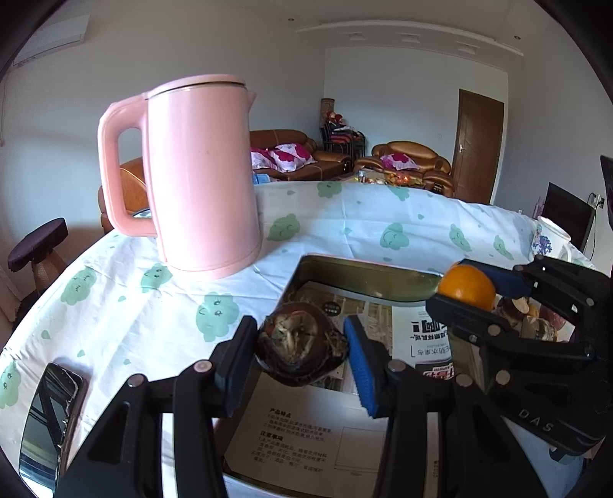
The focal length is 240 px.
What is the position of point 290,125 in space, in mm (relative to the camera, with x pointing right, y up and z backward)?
(-145, 2221, -3337)

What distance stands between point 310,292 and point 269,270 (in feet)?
0.22

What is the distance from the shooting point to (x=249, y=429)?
12.5 centimetres

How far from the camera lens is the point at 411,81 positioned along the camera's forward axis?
112.50 inches

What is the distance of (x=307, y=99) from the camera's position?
11.255ft

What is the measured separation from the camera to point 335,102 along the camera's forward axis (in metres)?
3.77

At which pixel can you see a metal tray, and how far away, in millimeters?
(368, 270), 220 millimeters

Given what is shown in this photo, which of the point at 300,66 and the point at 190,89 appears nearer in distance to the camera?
the point at 190,89

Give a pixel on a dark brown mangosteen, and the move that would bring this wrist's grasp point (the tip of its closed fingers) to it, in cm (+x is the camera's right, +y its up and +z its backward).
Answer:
(301, 347), offset (0.1, -0.2, 3.3)

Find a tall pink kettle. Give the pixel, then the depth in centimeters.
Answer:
(199, 176), 20.9 centimeters

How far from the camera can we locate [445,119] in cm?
290.6

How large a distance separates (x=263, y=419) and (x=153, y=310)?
163 mm

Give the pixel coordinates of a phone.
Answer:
[50,418]

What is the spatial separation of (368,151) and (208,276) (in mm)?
4465

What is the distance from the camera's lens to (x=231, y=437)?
11.7 cm

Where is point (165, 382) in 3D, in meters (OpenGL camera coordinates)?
(-0.051, -0.045, -0.070)

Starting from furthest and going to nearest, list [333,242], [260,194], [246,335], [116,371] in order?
1. [260,194]
2. [333,242]
3. [116,371]
4. [246,335]

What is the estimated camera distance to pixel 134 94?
1.33 metres

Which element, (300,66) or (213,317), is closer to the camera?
(213,317)

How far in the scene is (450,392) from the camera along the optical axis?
0.198 ft

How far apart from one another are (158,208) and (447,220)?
0.46m
